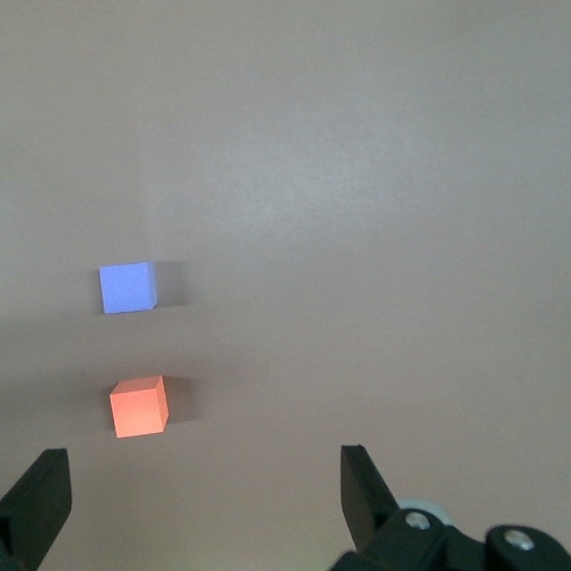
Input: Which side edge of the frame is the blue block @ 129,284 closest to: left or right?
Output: left
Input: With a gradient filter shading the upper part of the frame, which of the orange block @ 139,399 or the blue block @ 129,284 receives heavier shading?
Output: the blue block
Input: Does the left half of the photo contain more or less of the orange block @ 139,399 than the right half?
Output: more
